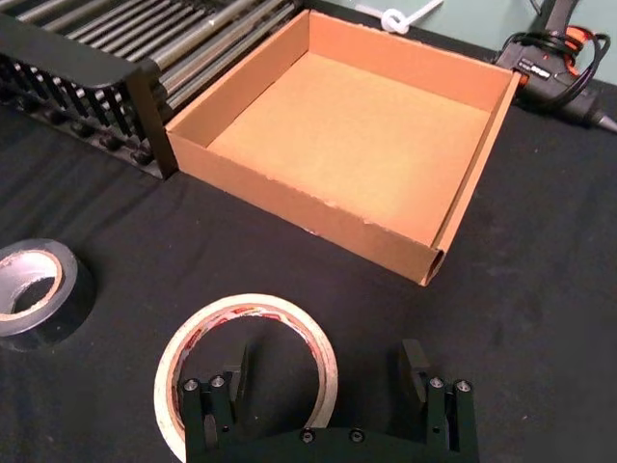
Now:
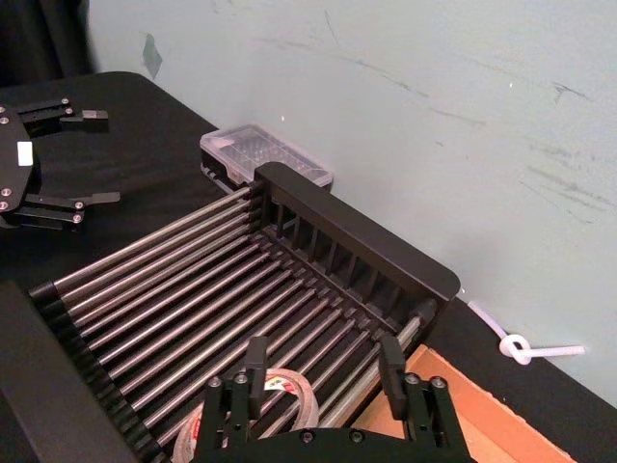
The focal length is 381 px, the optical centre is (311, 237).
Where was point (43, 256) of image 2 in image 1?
out of view
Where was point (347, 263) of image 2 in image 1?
out of view
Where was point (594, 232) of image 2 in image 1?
out of view
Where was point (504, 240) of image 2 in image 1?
out of view
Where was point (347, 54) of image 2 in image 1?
out of view
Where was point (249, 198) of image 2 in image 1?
out of view
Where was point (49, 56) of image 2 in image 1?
out of view
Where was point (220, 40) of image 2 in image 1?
out of view
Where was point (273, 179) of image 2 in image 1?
out of view
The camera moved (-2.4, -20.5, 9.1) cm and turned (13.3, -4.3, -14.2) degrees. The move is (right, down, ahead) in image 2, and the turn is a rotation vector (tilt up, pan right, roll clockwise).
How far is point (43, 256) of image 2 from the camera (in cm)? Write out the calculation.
In image 1: out of view, so can't triangulate
Depth by eye ≈ 37.1 cm
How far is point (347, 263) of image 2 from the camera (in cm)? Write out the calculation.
In image 1: out of view, so can't triangulate
Depth by eye ≈ 35.8 cm
